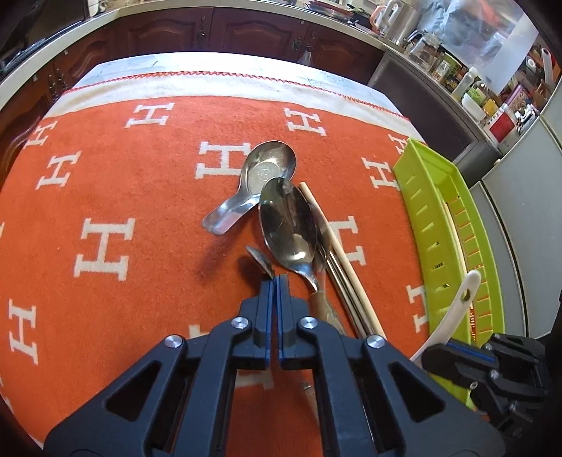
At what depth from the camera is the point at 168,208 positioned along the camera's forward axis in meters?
0.139

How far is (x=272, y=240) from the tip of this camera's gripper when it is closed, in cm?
2.3

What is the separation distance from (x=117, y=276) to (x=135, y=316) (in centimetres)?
2.8

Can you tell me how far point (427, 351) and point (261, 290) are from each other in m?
0.156

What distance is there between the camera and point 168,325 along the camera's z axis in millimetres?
104

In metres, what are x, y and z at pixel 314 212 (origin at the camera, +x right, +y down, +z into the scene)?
(0.030, -0.007, 0.164)

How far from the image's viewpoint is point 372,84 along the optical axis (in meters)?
0.786

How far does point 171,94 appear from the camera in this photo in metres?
0.203

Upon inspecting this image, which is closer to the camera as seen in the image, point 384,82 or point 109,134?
point 109,134

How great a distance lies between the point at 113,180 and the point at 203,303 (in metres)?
0.121

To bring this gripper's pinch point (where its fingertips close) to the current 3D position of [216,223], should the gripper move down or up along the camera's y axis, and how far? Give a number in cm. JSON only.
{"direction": "up", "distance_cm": 3.4}

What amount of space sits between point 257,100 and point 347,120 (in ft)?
0.413

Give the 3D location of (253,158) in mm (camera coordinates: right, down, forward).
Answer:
(-18, -52, 172)

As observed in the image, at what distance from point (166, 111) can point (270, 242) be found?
0.180 m

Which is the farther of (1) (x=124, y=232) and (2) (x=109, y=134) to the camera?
(2) (x=109, y=134)

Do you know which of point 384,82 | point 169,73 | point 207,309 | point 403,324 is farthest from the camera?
point 384,82

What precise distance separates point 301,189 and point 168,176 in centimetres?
10.7

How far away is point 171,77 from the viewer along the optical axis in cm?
22.3

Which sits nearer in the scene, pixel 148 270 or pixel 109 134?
pixel 148 270

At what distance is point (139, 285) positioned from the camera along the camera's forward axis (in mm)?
110

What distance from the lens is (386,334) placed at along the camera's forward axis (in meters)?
0.134

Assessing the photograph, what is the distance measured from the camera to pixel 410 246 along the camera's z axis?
184mm

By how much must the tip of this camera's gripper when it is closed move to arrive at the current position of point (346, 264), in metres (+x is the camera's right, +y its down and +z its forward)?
(0.052, -0.004, 0.019)

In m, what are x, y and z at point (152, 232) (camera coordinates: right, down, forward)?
(-0.082, 0.007, 0.128)

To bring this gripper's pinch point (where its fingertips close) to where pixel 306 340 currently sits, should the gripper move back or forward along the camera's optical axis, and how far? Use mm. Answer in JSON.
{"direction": "back", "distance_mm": 59}

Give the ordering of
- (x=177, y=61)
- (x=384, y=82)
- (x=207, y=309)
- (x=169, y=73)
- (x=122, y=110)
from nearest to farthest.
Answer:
(x=207, y=309), (x=122, y=110), (x=169, y=73), (x=177, y=61), (x=384, y=82)

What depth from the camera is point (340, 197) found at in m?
0.186
